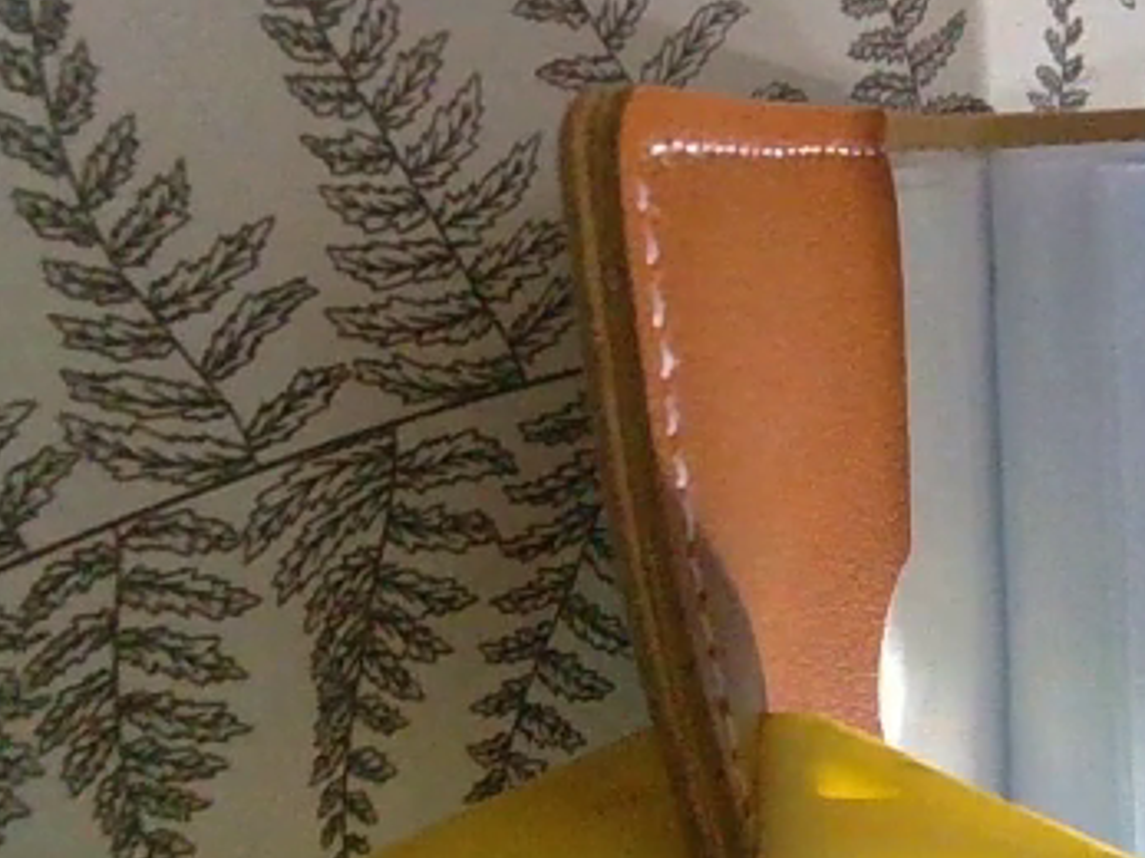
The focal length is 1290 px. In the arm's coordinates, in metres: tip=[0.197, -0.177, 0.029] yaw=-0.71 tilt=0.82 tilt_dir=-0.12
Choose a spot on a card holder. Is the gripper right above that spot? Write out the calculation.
Card holder: pixel (747, 595)
Where the gripper would land: (603, 733)
Gap right in the image ≈ 0.000 m
Gap up in the image ≈ 0.014 m
Image right, in the arm's axes = (cos(yaw), sin(yaw)) = (cos(-0.71), sin(-0.71)) = (0.758, -0.652)
Image up, in the arm's axes = (-sin(yaw), cos(yaw)) = (0.652, 0.758)
Move = gap right × image right + gap up × image up = 0.000 × (0.758, -0.652) + 0.014 × (0.652, 0.758) = (0.009, 0.011) m
Goal = tip + move = (0.197, -0.177) + (0.009, 0.011) = (0.206, -0.166) m
Length of the move = √(0.009² + 0.011²) = 0.014 m
Lined up (within 0.02 m)? 0.014 < 0.02, so yes
